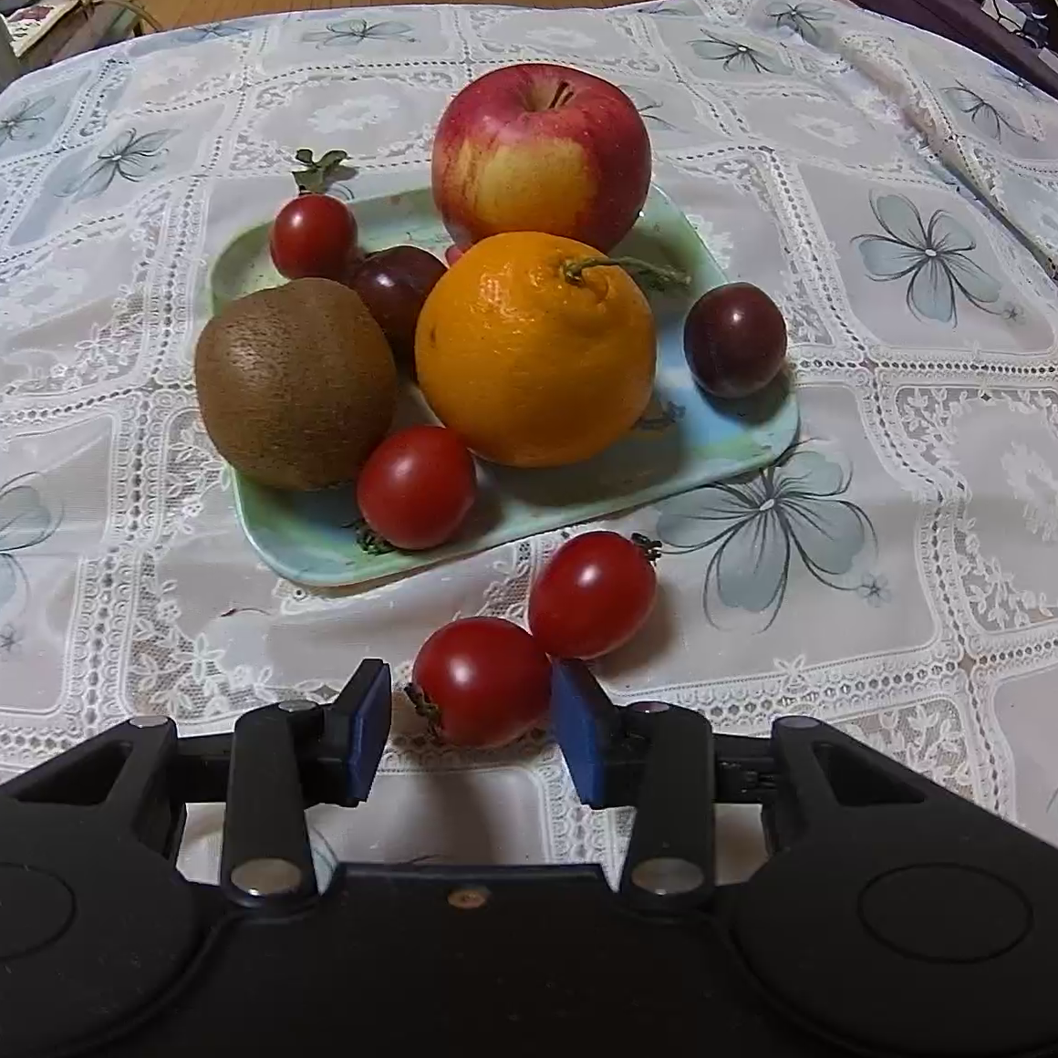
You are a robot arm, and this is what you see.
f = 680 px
the on-screen vertical direction for getting the red tomato at 481,678 to the dark round fruit at 734,324 is up
Which way the red tomato at 481,678 moves to reach the dark round fruit at 734,324, left or right in the image: right.
